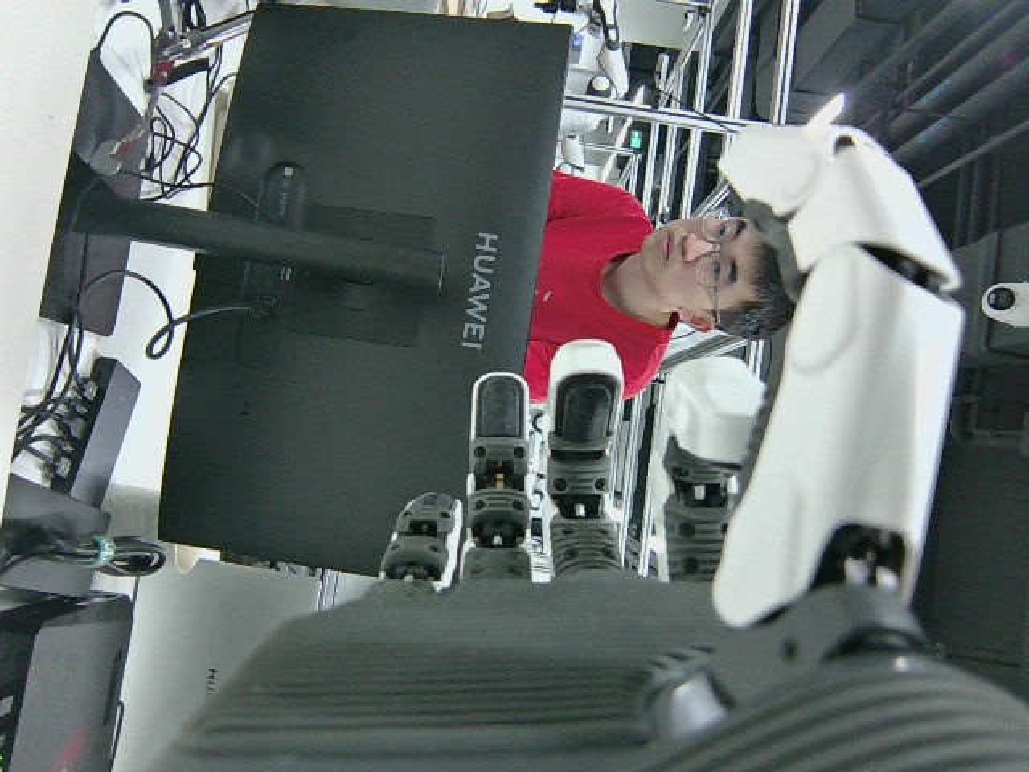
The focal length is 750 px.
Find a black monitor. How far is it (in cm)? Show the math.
Pixel: (383, 127)
Edge pixels: (196, 259), (530, 311)
Size in the image = √((530 − 196)² + (311 − 259)²) = 338 px
Real size ≈ 32.1 cm
Depth = focal length × real size / size in the image = 750 × 32.1 / 338 = 71.2 cm
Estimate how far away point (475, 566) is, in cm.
19.4
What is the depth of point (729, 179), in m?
0.14
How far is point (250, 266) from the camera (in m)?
0.69
